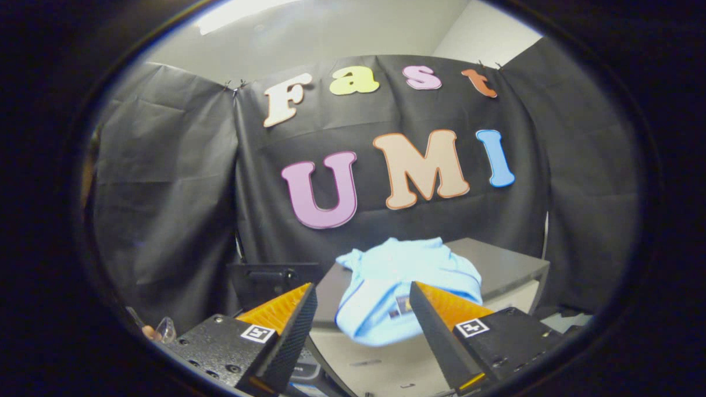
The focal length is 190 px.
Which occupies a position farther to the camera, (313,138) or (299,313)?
(313,138)

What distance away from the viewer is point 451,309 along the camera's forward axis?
3.36 inches

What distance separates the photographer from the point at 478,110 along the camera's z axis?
2.040 feet

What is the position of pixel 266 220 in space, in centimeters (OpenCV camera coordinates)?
(-33.8, 9.2, 68.2)

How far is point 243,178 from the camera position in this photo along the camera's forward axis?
2.253 feet

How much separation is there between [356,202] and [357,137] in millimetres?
272

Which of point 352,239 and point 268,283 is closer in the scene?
point 268,283

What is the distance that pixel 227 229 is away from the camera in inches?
24.54

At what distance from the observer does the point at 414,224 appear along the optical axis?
63.9 cm

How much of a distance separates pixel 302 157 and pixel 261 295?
0.57 m

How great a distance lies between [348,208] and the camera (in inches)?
25.99

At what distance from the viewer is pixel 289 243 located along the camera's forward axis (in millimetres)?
676

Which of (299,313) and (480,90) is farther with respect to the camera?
(480,90)

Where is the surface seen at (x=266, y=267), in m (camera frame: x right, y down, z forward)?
(-0.242, 0.213, 0.452)

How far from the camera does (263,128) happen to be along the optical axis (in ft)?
2.33

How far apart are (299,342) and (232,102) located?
110.6 centimetres

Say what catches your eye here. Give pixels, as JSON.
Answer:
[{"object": "shirt", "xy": [406, 263]}, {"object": "small label", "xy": [401, 306]}]

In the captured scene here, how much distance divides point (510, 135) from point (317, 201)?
92.3cm
